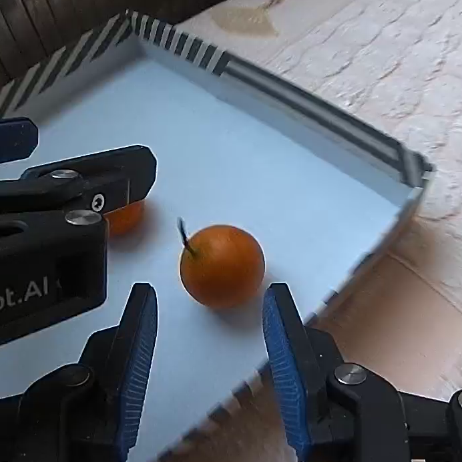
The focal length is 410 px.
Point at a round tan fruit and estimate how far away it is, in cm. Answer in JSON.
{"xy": [223, 266], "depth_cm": 14.2}
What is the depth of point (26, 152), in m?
0.17
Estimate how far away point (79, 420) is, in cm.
6.7
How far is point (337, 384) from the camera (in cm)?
7.3
